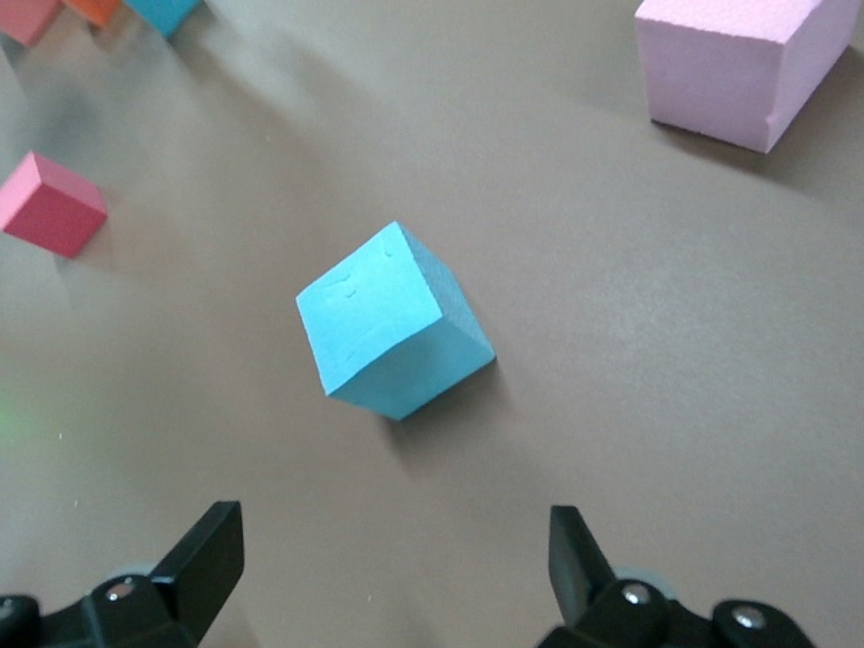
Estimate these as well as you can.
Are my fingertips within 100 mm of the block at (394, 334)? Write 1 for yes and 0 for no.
1
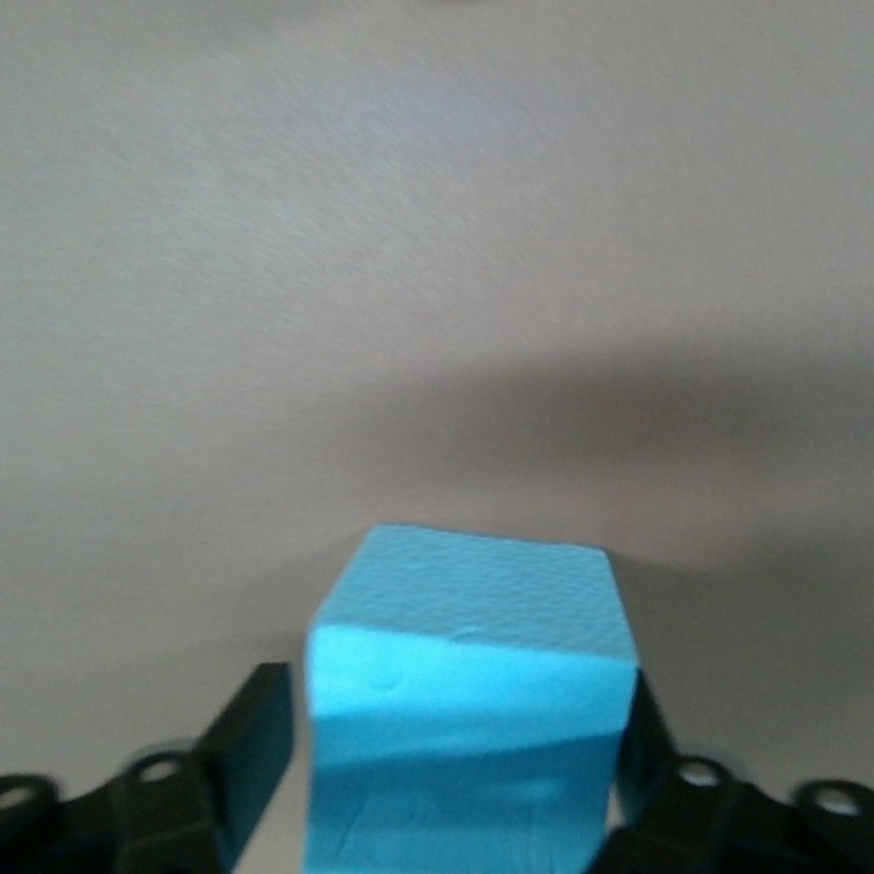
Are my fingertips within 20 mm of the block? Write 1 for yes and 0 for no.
0
